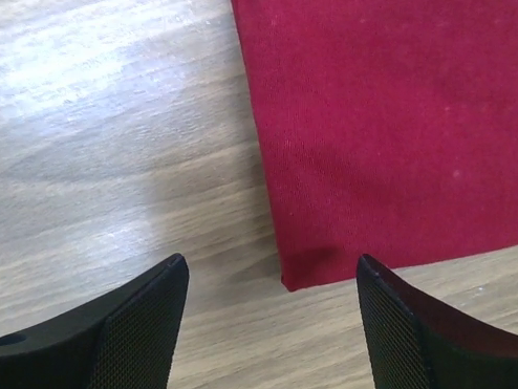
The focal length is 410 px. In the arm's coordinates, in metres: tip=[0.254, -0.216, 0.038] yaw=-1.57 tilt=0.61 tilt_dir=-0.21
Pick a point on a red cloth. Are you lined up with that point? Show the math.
Red cloth: pixel (436, 92)
Spot straight below the gripper: (262, 239)
Offset right in the picture ≈ 0.067 m
Offset up in the picture ≈ 0.060 m
Picture right, in the arm's axes = (cos(yaw), sin(yaw)) = (cos(-1.57), sin(-1.57)) = (0.001, -1.000)
Picture up, in the arm's axes = (-sin(yaw), cos(yaw)) = (1.000, 0.001)
Move = offset right × picture right + offset up × picture up = 0.067 × (0.001, -1.000) + 0.060 × (1.000, 0.001) = (0.060, -0.067) m
New position = tip + move = (0.254, -0.216) + (0.060, -0.067) = (0.314, -0.283) m
Length of the move = √(0.060² + (-0.067)²) = 0.090 m
Lined up (within 0.02 m)? 0.090 ≥ 0.02, so no
